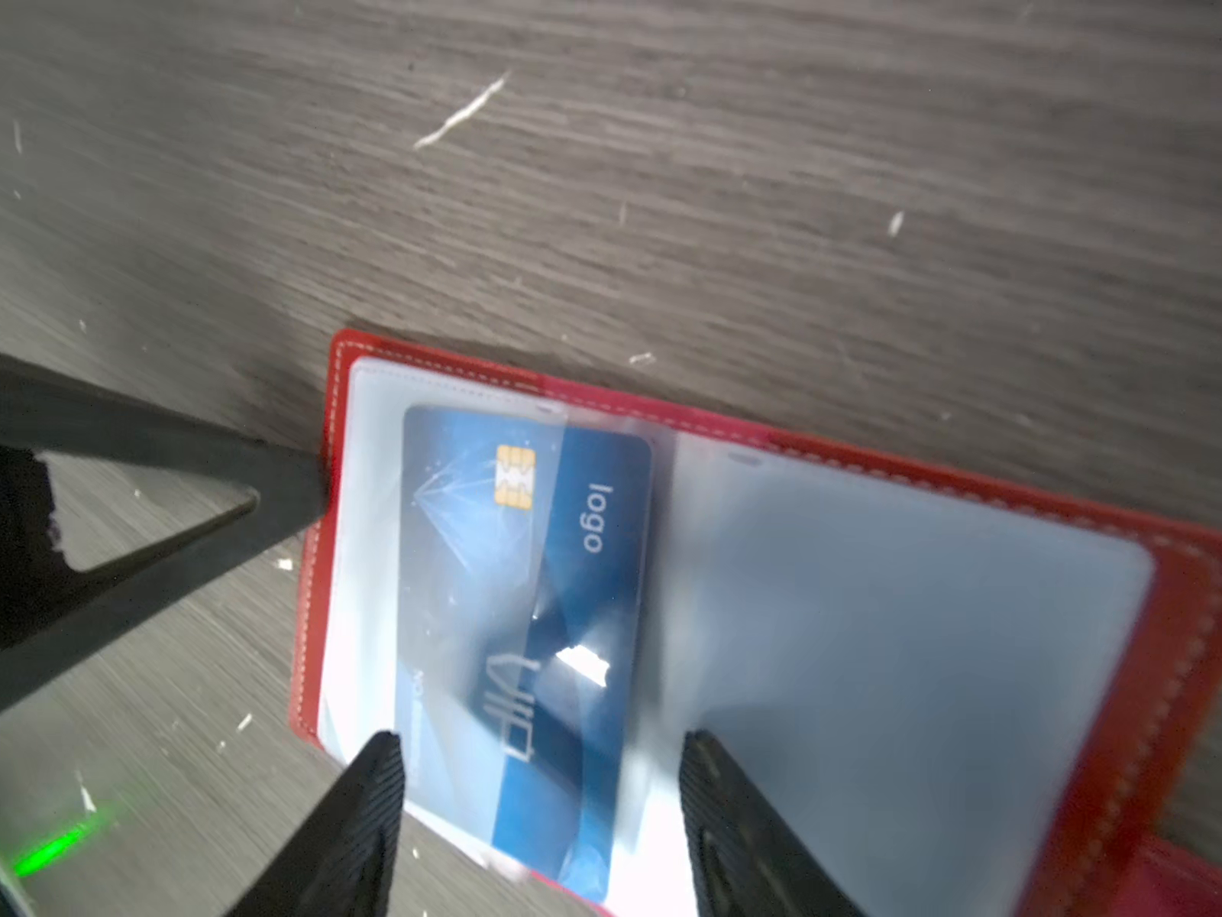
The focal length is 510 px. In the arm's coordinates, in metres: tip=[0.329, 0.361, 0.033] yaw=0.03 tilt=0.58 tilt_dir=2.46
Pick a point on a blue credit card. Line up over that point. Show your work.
Blue credit card: pixel (524, 556)
Going straight down, the gripper lands at: (569, 738)
Offset right in the image ≈ -0.010 m
Offset up in the image ≈ 0.032 m
Image right, in the arm's axes = (cos(yaw), sin(yaw)) = (cos(0.03), sin(0.03)) = (1.000, 0.030)
Image up, in the arm's axes = (-sin(yaw), cos(yaw)) = (-0.030, 1.000)
Move = offset right · image right + offset up · image up = -0.010 · (1.000, 0.030) + 0.032 · (-0.030, 1.000) = (-0.011, 0.032) m
New position = tip + move = (0.329, 0.361) + (-0.011, 0.032) = (0.318, 0.393) m
Length of the move = √((-0.011)² + 0.032²) = 0.034 m
Lined up before moving (within 0.02 m)? 0.034 ≥ 0.02, so no
